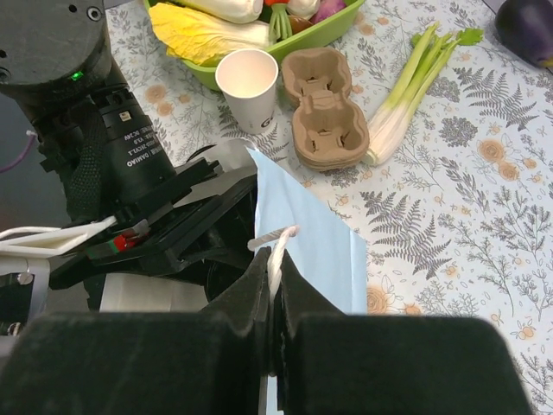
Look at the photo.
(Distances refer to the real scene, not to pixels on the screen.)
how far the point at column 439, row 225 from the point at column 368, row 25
16.0 inches
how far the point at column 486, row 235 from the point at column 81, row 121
20.3 inches
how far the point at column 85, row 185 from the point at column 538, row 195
23.2 inches
